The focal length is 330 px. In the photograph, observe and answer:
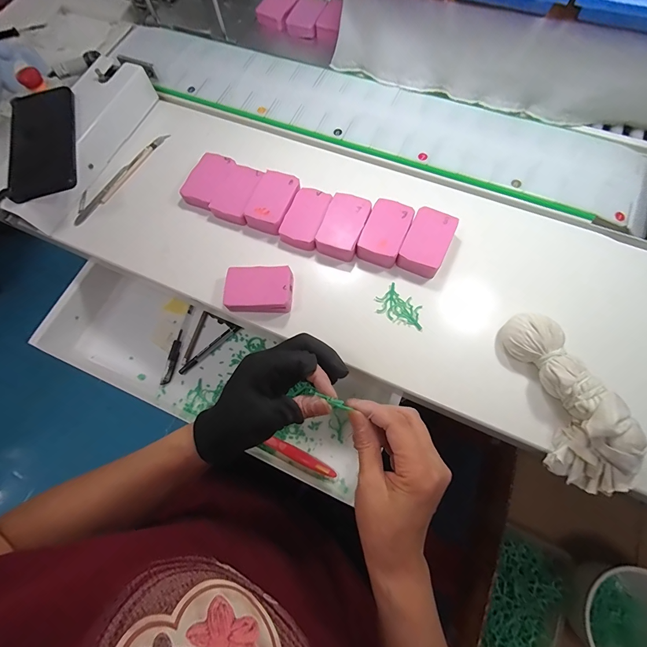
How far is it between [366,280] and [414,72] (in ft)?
0.997

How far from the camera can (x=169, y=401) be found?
0.461 metres

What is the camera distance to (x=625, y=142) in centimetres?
40.8

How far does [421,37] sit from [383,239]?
27.4cm

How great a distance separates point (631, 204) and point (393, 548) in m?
0.445

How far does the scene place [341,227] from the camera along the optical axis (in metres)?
0.366

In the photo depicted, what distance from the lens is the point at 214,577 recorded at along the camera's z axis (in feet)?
0.721

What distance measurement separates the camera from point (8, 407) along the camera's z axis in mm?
1305

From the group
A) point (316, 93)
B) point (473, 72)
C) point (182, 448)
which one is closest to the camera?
point (182, 448)

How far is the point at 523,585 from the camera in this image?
452mm

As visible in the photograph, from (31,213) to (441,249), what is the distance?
478 millimetres

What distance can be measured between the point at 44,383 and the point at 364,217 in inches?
62.92

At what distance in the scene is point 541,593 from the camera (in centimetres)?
44.6

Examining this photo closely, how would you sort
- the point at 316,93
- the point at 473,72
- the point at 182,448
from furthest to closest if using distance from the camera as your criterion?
1. the point at 316,93
2. the point at 473,72
3. the point at 182,448

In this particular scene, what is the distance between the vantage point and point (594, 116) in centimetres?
40.9

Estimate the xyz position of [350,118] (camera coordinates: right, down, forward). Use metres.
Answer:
(0.036, -0.273, 0.439)

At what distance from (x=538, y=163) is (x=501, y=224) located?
9.5cm

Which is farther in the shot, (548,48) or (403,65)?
(403,65)

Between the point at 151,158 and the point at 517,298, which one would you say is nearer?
the point at 517,298

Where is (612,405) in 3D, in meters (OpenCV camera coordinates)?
(0.232, 0.066, 0.265)

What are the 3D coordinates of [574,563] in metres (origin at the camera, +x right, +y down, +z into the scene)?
(0.362, 0.346, 0.475)

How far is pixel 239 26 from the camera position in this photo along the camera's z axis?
537mm

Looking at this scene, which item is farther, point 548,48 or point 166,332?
point 166,332
